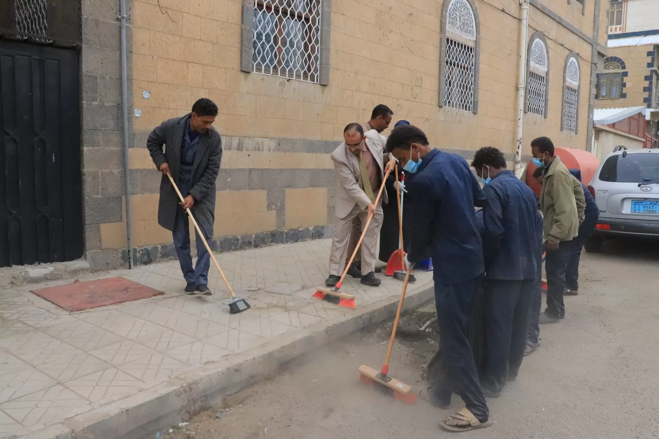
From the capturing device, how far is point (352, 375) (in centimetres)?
389

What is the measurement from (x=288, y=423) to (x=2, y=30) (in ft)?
14.8

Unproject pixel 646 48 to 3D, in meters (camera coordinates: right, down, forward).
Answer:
(16.36, -8.86, 28.17)

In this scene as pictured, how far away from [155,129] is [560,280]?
402 centimetres

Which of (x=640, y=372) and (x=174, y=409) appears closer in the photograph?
(x=174, y=409)

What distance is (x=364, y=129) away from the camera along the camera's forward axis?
6.85 metres

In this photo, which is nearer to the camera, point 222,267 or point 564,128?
point 222,267

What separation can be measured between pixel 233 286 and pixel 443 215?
117 inches

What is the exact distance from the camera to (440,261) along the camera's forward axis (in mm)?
3166

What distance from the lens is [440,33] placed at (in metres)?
10.7

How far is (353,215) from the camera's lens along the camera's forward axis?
5.61m

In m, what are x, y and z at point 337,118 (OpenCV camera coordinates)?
(0.12, -1.57, 8.42)

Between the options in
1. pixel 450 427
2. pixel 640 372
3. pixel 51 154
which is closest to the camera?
pixel 450 427

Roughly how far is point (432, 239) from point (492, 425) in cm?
115

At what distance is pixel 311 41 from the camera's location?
797cm

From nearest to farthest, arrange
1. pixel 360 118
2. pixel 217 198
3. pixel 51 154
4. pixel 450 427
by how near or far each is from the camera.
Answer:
pixel 450 427 < pixel 51 154 < pixel 217 198 < pixel 360 118

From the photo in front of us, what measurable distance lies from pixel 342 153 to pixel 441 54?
6.16m

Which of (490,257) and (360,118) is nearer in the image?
(490,257)

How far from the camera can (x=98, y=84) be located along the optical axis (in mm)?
5598

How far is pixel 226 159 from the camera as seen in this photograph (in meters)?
6.90

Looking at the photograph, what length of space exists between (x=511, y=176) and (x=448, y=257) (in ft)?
2.59

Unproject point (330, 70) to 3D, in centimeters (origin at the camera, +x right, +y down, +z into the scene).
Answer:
(2, -224, 819)

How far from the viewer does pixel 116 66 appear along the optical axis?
5715 millimetres
